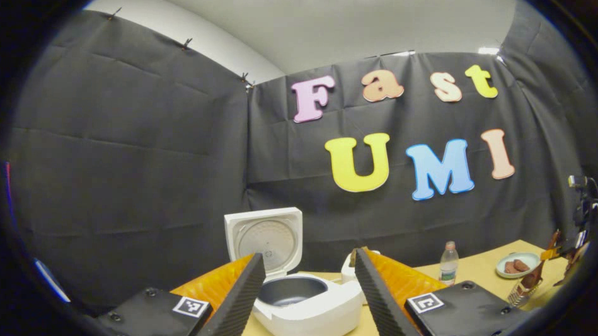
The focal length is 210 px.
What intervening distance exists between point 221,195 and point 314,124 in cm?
72.1

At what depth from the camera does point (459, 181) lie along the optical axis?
789 mm

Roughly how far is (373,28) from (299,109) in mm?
2096

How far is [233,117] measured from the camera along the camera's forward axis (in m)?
1.289

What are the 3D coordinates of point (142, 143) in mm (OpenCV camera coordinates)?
(-717, -124, 711)

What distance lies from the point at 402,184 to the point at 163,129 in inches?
48.79

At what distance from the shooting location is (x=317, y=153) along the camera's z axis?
112.8cm

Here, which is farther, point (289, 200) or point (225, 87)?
point (225, 87)

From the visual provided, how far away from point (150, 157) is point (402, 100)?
1361mm

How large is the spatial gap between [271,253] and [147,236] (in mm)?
575

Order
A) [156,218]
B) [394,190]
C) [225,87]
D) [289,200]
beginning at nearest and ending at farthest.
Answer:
[156,218] → [394,190] → [289,200] → [225,87]

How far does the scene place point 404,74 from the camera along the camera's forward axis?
1.011 meters

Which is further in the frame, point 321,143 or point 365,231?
point 321,143

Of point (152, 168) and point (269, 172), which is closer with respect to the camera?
point (152, 168)

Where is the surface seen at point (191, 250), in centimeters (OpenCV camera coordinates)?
(-53.6, 46.8, 82.2)

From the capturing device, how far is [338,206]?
40.30 inches

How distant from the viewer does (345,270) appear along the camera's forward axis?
58.5 centimetres

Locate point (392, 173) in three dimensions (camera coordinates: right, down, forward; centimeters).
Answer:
(47.8, 3.2, 94.8)

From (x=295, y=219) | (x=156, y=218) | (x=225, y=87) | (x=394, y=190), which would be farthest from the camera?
(x=225, y=87)

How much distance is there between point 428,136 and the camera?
0.899 m

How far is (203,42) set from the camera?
1.796 m

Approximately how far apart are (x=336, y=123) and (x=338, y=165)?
0.291 meters

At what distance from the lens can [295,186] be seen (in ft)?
3.724
